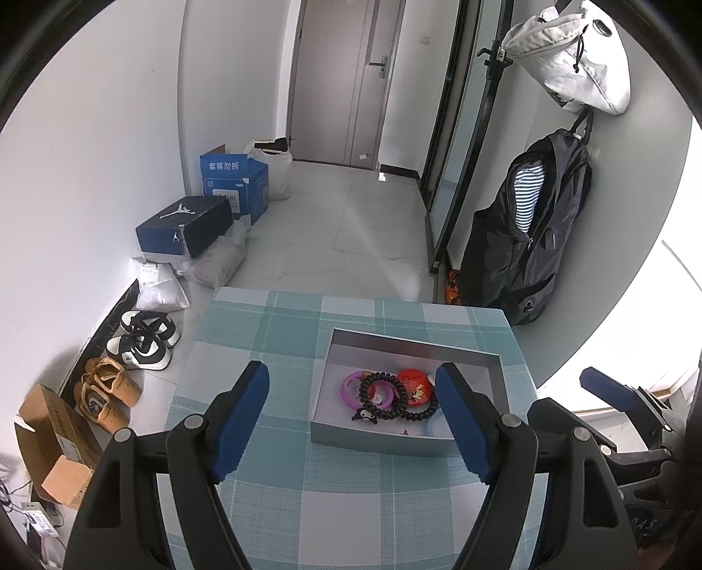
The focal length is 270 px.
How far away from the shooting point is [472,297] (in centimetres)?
57.1

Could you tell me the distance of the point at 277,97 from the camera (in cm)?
174.6

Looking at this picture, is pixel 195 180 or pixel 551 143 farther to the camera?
pixel 195 180

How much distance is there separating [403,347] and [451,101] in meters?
1.92

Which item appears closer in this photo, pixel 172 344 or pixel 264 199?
pixel 172 344

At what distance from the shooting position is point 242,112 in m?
1.31

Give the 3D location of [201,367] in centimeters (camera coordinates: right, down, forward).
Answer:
(-16.6, 7.6, 26.2)

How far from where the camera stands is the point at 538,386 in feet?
1.51

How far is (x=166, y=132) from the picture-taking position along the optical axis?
2.441 ft

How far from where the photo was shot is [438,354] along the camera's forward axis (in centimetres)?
26.2

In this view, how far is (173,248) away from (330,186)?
128.3cm

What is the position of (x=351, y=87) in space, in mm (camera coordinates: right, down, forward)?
(6, -1767, 1751)

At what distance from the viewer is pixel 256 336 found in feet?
1.00

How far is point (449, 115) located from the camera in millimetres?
1439

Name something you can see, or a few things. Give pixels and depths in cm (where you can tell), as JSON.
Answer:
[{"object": "green checked table", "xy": [351, 504], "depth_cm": 18.9}, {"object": "purple ring", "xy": [349, 386]}, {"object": "blue shoebox", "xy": [184, 226], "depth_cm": 75.2}, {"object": "black backpack", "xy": [527, 237], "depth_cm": 41.0}, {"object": "shallow grey box", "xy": [377, 439], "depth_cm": 19.6}]

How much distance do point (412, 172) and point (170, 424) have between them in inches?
97.09
